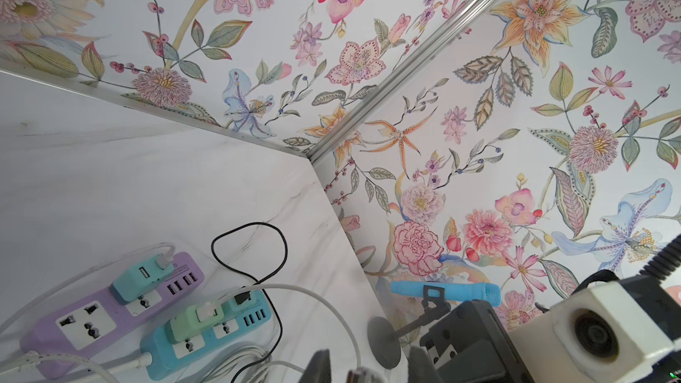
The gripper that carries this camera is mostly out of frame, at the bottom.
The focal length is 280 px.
**Question:** Along the approach axis, how far is the teal power strip at [250, 304] ahead of the jaws?
**Answer:** 21.7 centimeters.

**Question:** What is the current distance between the fingertips and the purple power strip at [81, 328]?
**Answer:** 32.9 centimeters.

**Question:** teleop check: sideways distance from claw to the teal power strip at [250, 304]?
**Answer:** 15.9 centimeters to the left.

